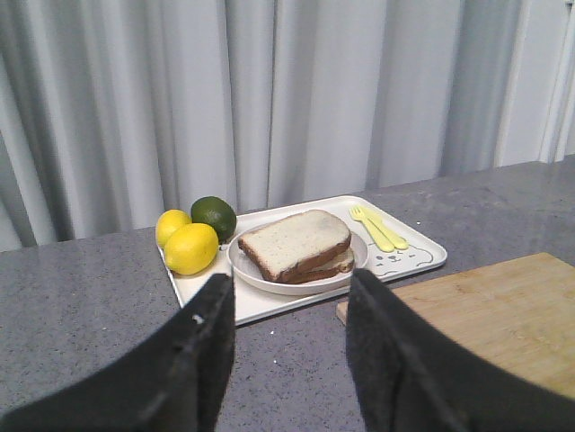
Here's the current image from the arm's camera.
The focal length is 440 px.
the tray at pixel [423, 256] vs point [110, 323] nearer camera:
Point [110, 323].
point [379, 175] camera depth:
38 inches.
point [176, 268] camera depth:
23 inches.
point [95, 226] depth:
30 inches.
